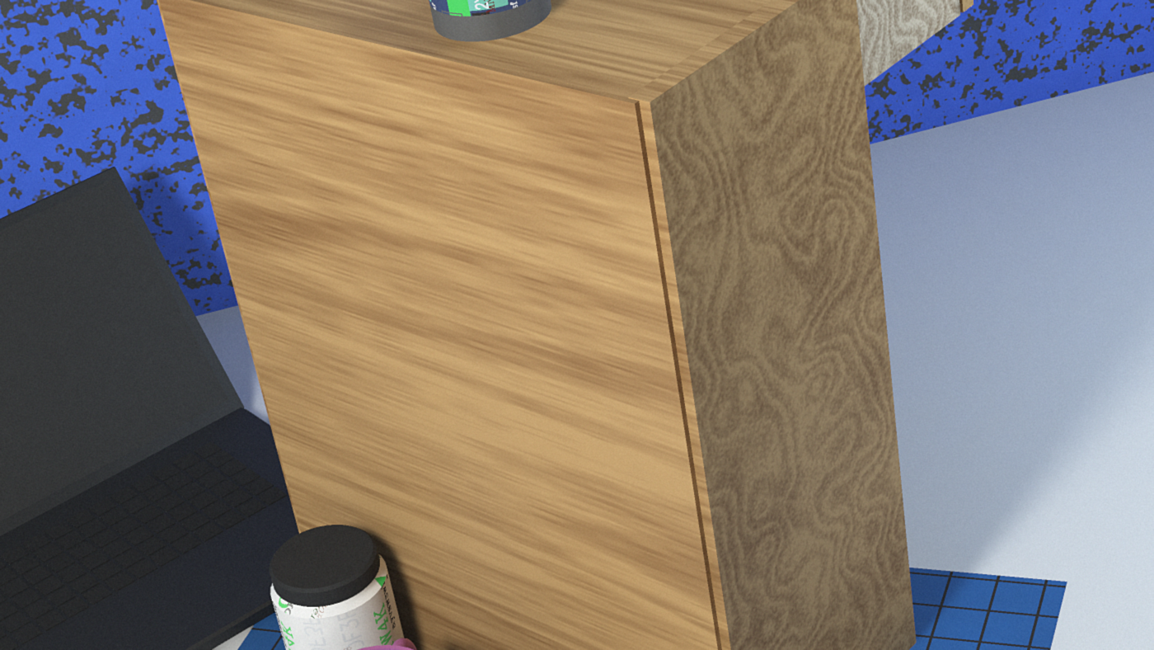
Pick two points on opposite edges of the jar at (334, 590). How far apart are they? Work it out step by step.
True size ≈ 7.5 cm
Opposite edges: (274, 605), (388, 577)
Size in the image = √((388 − 274)² + (605 − 577)²) = 117 px
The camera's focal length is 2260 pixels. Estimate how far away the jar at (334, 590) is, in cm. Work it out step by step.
Depth = focal length × true size / size in the image = 2260 × 7.5 / 117 = 144.9 cm
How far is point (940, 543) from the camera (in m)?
1.550
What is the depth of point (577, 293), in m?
1.219
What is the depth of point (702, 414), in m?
1.215
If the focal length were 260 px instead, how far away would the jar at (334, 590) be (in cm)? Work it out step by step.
Depth = focal length × true size / size in the image = 260 × 7.5 / 117 = 16.7 cm
